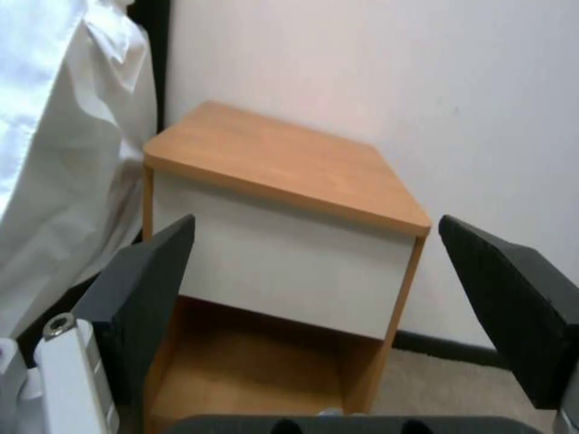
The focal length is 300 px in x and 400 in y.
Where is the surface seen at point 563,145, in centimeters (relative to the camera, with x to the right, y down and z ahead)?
(65.6, -12.8, 69.6)

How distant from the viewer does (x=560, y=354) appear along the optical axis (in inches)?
2.75

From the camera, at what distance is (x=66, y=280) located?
339 mm

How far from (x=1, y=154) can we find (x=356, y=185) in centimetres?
38.3

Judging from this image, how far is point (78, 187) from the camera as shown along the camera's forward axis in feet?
0.790

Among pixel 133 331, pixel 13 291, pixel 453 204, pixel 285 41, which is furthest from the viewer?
pixel 453 204

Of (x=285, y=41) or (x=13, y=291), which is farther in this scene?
(x=285, y=41)

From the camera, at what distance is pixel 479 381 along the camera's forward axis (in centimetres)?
87.4

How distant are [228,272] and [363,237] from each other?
0.632ft

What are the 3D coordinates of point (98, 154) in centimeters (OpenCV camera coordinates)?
(-15.1, -3.7, 23.0)

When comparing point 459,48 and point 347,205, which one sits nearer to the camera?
point 347,205

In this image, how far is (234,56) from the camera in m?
0.639

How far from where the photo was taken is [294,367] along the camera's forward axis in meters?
0.667

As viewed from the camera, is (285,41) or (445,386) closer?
(285,41)

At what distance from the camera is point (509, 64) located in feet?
2.108

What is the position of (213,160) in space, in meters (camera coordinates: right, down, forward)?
(-0.101, -0.056, 0.387)

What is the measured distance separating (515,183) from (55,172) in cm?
90.1

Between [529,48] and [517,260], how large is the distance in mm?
764

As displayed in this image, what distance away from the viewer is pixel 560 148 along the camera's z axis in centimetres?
69.9

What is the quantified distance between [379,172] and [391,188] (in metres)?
0.060

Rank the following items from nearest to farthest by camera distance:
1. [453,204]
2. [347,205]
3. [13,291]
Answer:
[13,291], [347,205], [453,204]

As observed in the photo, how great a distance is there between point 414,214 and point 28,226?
1.330 ft

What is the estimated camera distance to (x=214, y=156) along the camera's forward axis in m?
0.400
